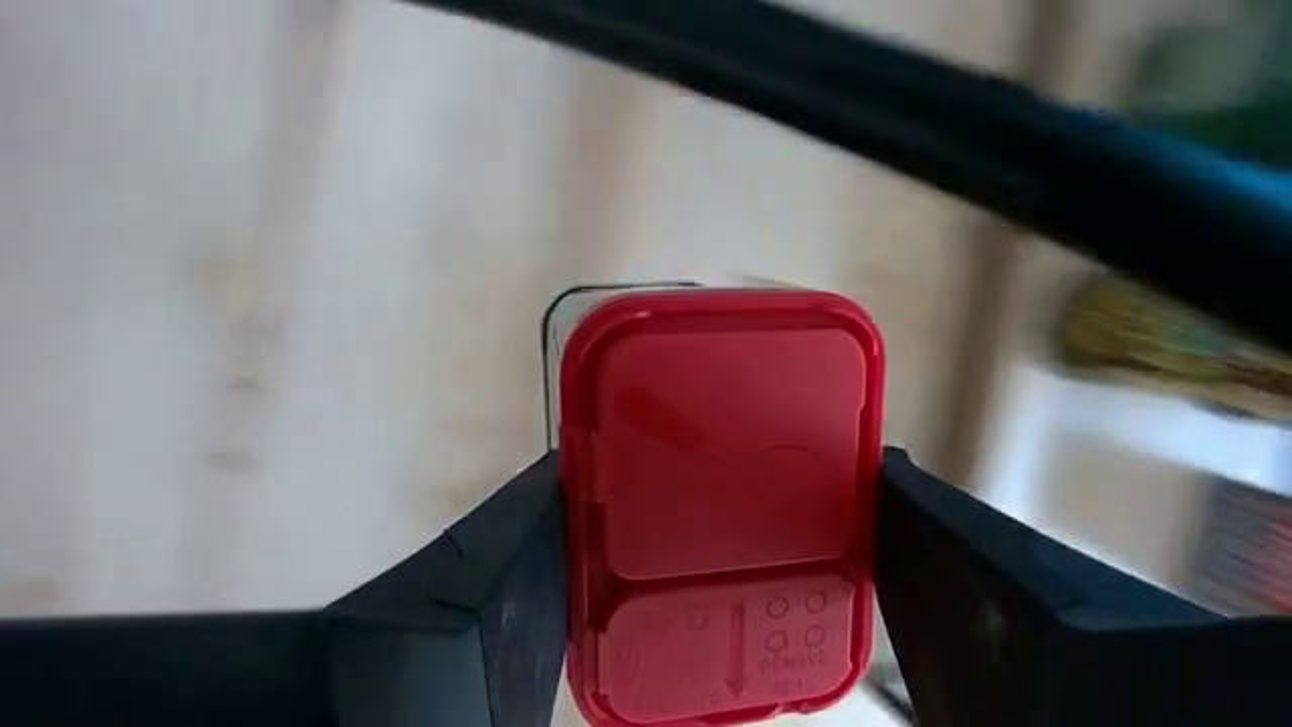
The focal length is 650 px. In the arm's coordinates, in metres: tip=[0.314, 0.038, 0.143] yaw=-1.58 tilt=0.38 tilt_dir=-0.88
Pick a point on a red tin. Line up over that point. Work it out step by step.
Red tin: pixel (719, 495)
Going straight down, the gripper lands at: (716, 477)
Gap right in the picture ≈ -0.008 m
Gap up in the picture ≈ 0.003 m
Picture right, in the arm's axes = (cos(yaw), sin(yaw)) = (cos(-1.58), sin(-1.58)) = (-0.009, -1.000)
Picture up, in the arm's axes = (-sin(yaw), cos(yaw)) = (1.000, -0.009)
Move = gap right × picture right + gap up × picture up = -0.008 × (-0.009, -1.000) + 0.003 × (1.000, -0.009) = (0.003, 0.008) m
Target = tip + move = (0.314, 0.038) + (0.003, 0.008) = (0.317, 0.046) m
Distance to move = √(0.003² + 0.008²) = 0.009 m
Lined up already (within 0.02 m)? 0.009 < 0.02, so yes
